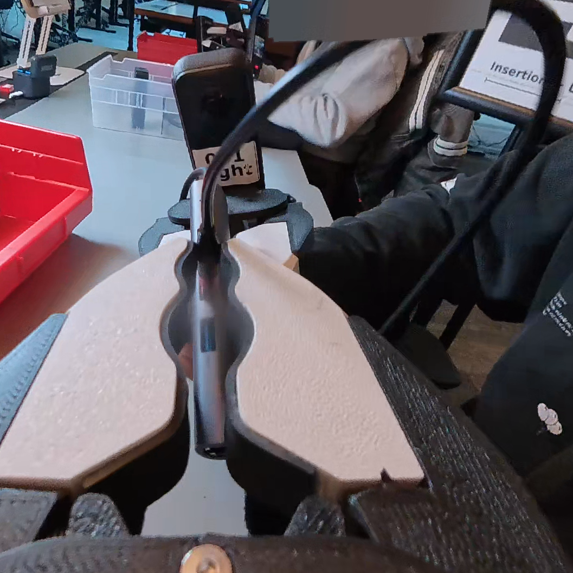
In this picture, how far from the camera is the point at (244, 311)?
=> 9.7 centimetres or so.
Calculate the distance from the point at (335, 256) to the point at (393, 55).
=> ~74.5 centimetres
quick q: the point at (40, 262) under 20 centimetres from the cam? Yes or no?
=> no
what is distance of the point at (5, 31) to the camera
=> The camera is 410.1 centimetres from the point at (5, 31).
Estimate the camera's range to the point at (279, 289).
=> 10.5 centimetres from the camera.
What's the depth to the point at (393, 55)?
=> About 95.1 centimetres from the camera.
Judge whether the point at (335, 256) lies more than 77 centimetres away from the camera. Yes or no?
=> no
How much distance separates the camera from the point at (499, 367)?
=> Estimated at 34.6 centimetres.
